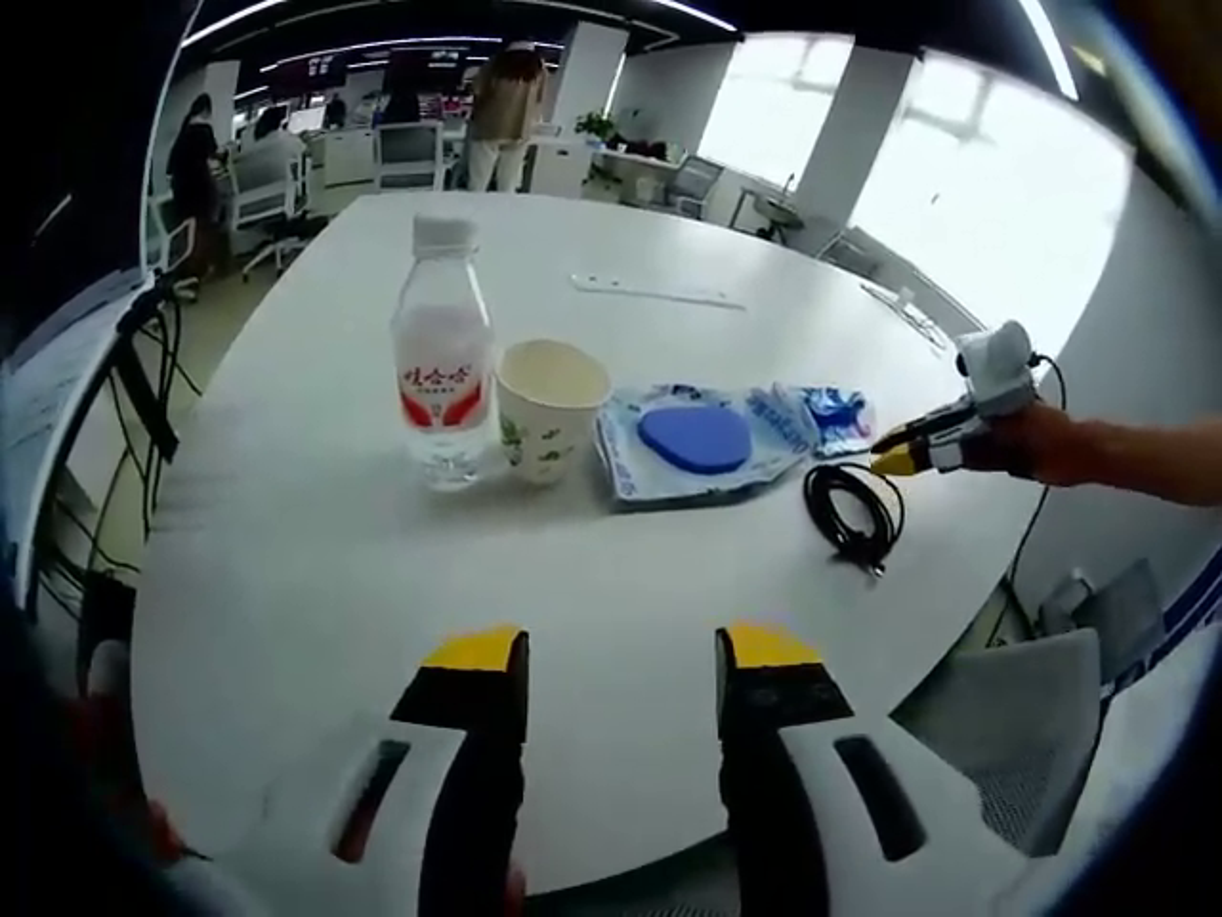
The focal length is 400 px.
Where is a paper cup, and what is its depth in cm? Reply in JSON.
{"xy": [554, 386], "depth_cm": 27.1}
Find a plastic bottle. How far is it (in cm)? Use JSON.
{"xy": [440, 325], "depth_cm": 16.9}
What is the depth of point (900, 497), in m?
0.356
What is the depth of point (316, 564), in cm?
18.9
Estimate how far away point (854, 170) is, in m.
2.001
